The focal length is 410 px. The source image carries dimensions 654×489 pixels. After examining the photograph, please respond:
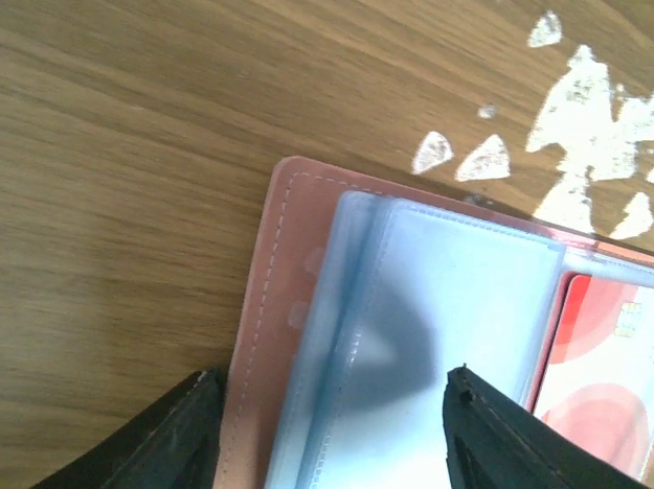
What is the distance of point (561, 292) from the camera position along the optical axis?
0.121m

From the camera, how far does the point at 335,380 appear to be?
0.103m

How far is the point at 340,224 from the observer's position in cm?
9.8

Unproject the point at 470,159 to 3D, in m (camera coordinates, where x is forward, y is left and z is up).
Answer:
(0.109, -0.038, 0.023)

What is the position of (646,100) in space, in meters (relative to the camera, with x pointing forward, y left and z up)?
(0.125, -0.098, 0.044)

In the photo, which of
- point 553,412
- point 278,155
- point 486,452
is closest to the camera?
point 486,452

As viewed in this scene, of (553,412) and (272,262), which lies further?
(553,412)

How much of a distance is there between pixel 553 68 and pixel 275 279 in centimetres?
9.5

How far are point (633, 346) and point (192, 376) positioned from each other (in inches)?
5.57

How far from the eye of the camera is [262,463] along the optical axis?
0.104 meters

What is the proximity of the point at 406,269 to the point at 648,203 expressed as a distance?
0.304 feet

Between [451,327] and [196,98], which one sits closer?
[196,98]

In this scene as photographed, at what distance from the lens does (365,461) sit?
4.32 inches

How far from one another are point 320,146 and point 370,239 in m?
0.025

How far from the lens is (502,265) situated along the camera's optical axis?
111 millimetres

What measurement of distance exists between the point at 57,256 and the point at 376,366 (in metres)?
0.077

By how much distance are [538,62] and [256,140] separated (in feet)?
0.262

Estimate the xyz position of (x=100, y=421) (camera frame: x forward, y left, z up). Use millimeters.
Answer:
(91, 51, -40)

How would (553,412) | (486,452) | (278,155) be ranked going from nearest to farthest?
(486,452)
(278,155)
(553,412)

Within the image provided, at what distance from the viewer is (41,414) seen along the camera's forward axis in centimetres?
8.7

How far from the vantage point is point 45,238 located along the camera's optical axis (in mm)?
82

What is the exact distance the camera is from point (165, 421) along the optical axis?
0.228ft
